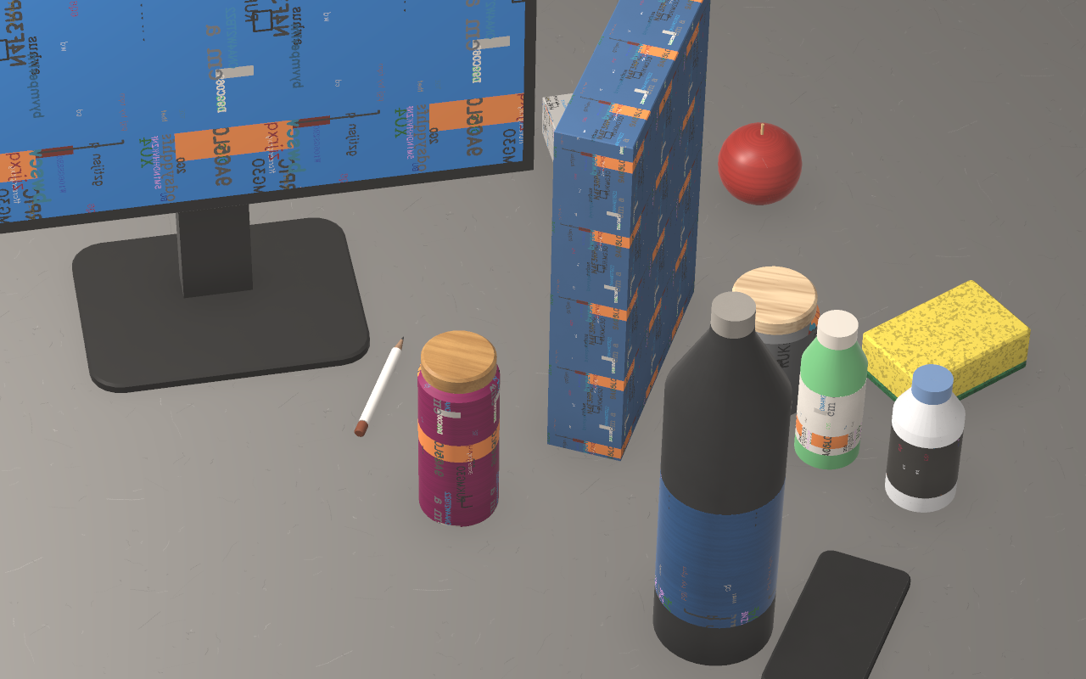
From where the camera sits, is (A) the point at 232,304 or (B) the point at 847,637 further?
(A) the point at 232,304

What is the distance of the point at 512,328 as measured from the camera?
3035 millimetres

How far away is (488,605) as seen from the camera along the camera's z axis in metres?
2.817

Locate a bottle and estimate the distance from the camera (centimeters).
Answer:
(831, 394), 287.2 centimeters

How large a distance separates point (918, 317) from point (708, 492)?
39.7 centimetres

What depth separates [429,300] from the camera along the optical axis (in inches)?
120.40

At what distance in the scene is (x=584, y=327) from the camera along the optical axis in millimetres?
2846

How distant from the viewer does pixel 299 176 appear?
2.966 m

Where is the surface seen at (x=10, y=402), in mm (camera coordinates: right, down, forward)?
(-410, 49, 2965)

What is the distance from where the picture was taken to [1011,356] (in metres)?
2.989

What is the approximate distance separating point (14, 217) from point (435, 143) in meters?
0.327

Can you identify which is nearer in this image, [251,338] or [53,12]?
[53,12]

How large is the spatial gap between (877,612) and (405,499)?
0.366 metres

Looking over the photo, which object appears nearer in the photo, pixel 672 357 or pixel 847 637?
pixel 847 637

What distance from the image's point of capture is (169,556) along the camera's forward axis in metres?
2.849

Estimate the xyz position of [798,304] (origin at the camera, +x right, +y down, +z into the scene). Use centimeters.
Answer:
(19.3, -2.7, 290.7)

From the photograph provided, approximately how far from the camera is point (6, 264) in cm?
308.2
